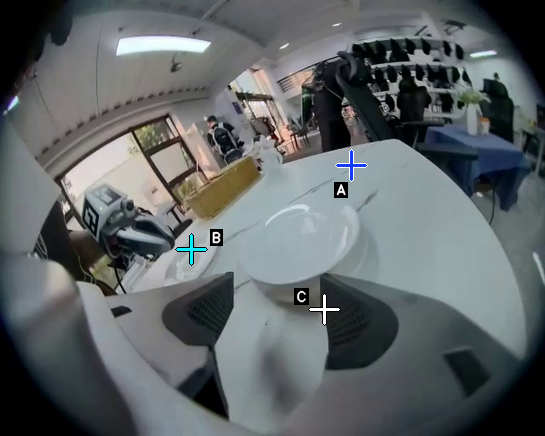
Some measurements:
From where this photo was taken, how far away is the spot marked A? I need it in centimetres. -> 30 centimeters
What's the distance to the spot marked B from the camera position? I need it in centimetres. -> 28 centimeters
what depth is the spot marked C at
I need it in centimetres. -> 8 centimeters
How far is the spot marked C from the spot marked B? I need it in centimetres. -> 32 centimeters
